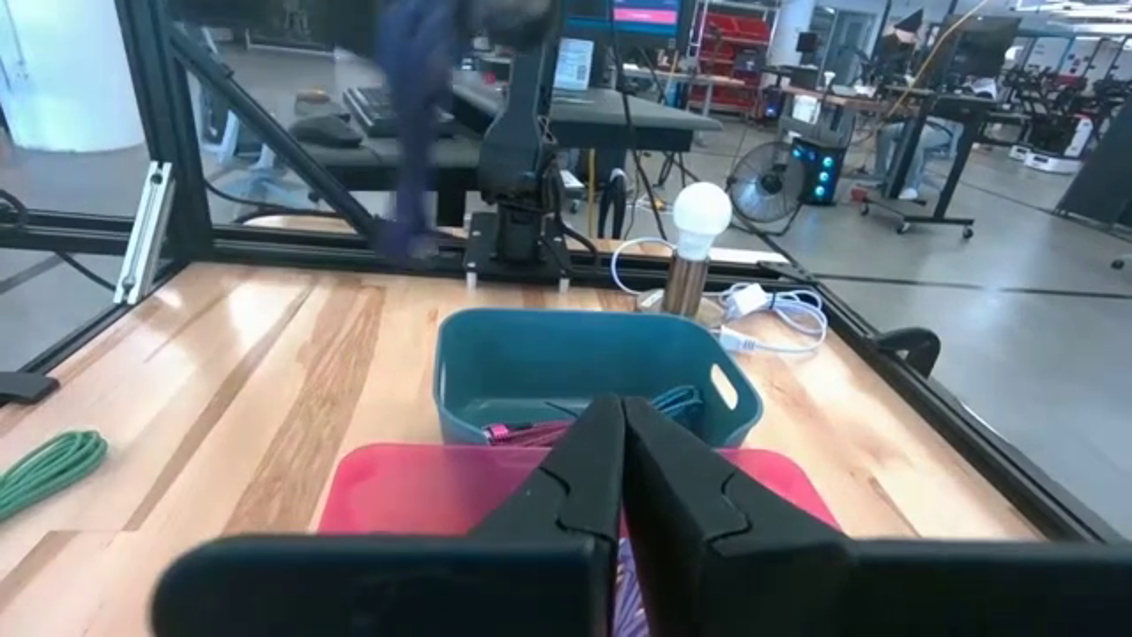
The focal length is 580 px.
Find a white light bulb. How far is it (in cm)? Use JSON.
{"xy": [701, 209], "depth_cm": 54.9}
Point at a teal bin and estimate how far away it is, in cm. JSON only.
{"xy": [527, 361], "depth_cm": 43.6}
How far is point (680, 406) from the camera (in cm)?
41.4
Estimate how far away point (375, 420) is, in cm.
42.1
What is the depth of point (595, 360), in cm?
44.0
